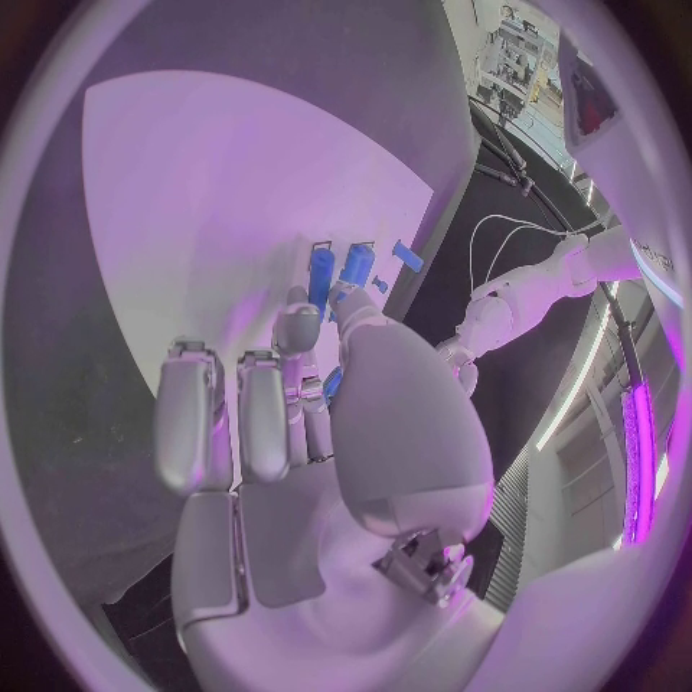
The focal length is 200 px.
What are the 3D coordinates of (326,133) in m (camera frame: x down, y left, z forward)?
(-0.099, 0.007, 0.088)

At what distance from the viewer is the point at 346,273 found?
15.5cm

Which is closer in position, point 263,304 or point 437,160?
point 263,304

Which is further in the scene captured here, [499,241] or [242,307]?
[499,241]

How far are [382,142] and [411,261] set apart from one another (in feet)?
0.435

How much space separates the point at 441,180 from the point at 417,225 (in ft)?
0.308

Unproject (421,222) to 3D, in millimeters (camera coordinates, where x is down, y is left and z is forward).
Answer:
(-173, -145, 299)

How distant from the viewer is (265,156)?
7.3cm

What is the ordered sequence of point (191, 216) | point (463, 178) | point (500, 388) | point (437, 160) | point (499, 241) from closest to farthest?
point (191, 216) < point (437, 160) < point (463, 178) < point (499, 241) < point (500, 388)

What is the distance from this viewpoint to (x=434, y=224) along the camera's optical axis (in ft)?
1.269

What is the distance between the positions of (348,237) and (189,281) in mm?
128

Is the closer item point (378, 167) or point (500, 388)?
point (378, 167)

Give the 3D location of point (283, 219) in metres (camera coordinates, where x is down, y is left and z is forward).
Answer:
(-0.059, 0.033, 0.103)

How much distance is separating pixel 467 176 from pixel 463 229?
16.6 centimetres

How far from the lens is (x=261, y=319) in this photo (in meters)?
0.134

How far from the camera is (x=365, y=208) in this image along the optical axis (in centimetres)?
15.8

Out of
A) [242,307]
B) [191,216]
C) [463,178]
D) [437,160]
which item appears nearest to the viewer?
[191,216]

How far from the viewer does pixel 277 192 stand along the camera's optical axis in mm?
90

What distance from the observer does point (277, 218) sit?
9.9 cm

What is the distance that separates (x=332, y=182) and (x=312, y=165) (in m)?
0.022

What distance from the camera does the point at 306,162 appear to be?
0.091 metres

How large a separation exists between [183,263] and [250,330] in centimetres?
6.4

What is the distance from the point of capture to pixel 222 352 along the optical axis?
0.388 feet
